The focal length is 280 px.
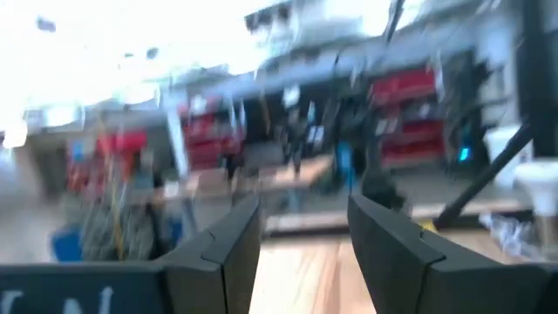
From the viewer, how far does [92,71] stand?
3744mm

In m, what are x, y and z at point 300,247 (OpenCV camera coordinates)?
(0.053, 0.244, 0.786)

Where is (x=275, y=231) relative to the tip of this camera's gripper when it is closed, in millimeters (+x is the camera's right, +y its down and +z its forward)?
(-30, 210, 787)

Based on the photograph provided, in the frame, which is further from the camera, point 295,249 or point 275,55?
point 275,55

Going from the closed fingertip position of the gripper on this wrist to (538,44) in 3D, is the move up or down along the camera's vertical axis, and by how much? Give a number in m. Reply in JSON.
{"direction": "up", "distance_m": 0.256}

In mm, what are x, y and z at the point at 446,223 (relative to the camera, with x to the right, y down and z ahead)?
(414, 161, 701)

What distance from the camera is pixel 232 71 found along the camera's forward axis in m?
4.55

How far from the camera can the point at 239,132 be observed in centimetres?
470.7

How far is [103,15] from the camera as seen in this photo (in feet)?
11.08

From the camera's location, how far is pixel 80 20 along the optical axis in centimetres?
330.9

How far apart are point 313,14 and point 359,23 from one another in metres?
0.70

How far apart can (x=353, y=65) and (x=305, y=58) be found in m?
0.76

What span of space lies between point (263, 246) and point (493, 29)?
4789mm

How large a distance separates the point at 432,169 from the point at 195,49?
155.00 inches

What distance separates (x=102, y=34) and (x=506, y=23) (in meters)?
5.39

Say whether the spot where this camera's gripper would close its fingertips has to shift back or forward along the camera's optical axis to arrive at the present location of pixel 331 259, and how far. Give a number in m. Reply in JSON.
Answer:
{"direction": "forward", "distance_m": 0.578}

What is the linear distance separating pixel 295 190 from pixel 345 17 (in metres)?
3.09

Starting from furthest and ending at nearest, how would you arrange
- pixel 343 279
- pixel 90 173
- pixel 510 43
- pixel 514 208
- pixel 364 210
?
pixel 510 43, pixel 90 173, pixel 514 208, pixel 343 279, pixel 364 210

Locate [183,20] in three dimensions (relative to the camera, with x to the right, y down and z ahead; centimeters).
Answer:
(-132.1, -187.7, 378.5)

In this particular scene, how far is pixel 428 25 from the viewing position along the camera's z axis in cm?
411.8

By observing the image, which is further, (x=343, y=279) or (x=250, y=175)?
(x=250, y=175)

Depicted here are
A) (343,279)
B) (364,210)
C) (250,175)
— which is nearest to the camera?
(364,210)

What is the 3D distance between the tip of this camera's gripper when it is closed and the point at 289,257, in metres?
0.68

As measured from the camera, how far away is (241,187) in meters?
2.27

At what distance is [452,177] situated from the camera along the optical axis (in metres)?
3.78

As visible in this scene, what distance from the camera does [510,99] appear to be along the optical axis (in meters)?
3.56
